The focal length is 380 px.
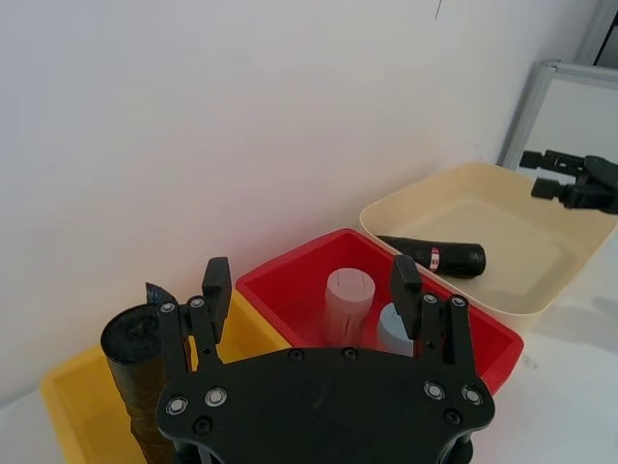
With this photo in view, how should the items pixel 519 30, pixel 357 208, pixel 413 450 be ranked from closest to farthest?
pixel 413 450 → pixel 357 208 → pixel 519 30

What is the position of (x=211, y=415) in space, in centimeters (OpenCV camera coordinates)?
(-2.5, 4.8, 9.9)

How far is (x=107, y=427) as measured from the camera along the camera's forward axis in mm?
328

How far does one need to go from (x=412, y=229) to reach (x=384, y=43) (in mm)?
314

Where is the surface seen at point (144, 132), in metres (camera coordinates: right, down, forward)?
(-0.137, -0.084, 0.317)

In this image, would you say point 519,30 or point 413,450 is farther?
point 519,30

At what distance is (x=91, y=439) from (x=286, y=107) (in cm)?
36.0

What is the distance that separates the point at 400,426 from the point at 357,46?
43.5cm

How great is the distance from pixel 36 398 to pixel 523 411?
479mm

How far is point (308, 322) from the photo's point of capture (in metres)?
0.46

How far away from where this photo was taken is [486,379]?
0.34 m

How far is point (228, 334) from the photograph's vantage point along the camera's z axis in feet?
1.37

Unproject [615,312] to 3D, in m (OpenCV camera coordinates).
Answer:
(0.430, 0.111, 0.526)

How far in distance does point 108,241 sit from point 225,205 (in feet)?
0.40

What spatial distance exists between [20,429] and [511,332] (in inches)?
18.43

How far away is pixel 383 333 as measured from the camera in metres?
0.36

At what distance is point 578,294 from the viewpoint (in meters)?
0.55

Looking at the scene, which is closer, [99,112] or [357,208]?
[99,112]

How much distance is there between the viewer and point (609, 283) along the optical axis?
0.58 metres

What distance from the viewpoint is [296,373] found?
11.0 cm

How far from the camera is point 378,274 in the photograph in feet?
1.61

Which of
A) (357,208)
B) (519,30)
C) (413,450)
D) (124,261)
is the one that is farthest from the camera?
(519,30)

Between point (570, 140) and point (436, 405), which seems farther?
point (570, 140)
